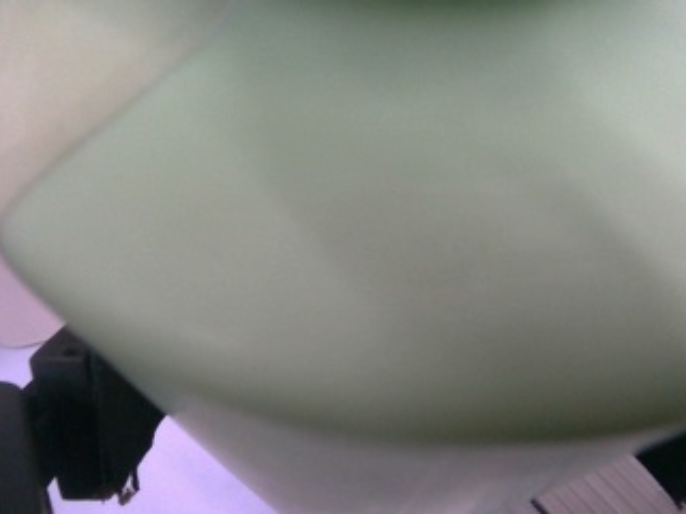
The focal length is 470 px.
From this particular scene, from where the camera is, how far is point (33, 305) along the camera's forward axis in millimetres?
289

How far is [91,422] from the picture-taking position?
0.07 metres

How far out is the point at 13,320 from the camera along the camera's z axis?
0.29 metres

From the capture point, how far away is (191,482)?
26.4cm
